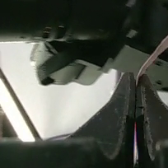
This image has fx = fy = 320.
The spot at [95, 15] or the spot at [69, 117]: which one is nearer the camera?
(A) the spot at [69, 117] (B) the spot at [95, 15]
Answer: B
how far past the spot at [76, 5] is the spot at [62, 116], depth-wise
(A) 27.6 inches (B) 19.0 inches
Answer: A
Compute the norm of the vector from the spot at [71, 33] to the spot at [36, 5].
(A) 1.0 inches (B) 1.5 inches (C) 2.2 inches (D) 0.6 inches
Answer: B
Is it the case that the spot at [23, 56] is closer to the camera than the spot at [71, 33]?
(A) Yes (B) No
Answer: B
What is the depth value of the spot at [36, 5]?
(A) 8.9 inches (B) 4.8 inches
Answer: A
